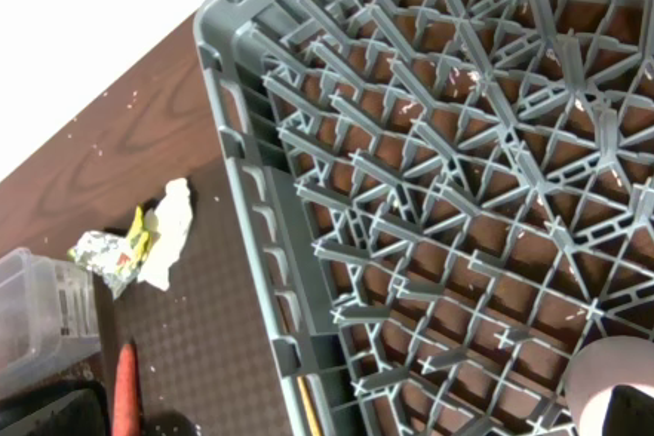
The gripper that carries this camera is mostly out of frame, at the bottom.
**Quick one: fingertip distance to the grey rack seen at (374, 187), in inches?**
Around 13.8 in.

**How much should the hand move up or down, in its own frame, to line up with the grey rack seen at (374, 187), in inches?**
Down by 2.2 in.

